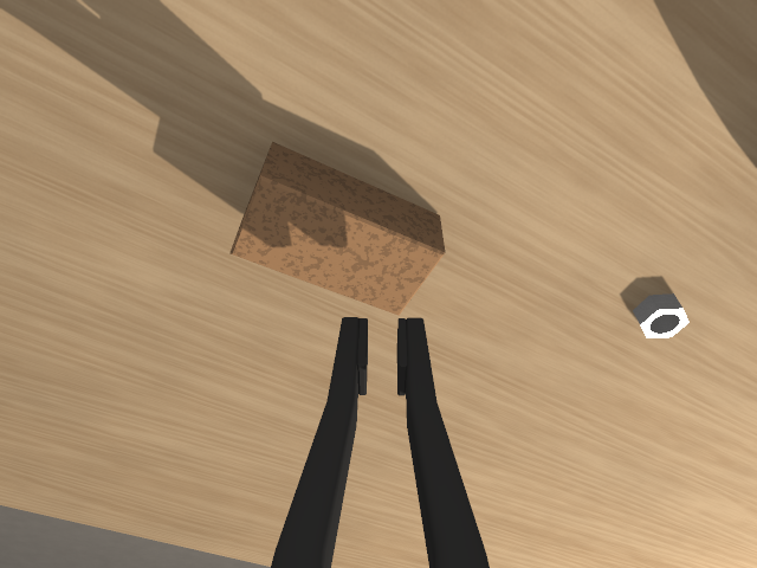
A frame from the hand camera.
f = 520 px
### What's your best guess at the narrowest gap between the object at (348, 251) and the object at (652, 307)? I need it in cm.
9.2 centimetres

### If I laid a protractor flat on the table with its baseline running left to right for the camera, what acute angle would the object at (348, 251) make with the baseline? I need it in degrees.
27 degrees

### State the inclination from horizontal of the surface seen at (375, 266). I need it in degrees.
0 degrees

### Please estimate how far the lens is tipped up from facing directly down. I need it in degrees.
41 degrees

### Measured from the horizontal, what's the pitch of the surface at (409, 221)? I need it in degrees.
90 degrees

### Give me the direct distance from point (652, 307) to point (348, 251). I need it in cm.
12.2 centimetres

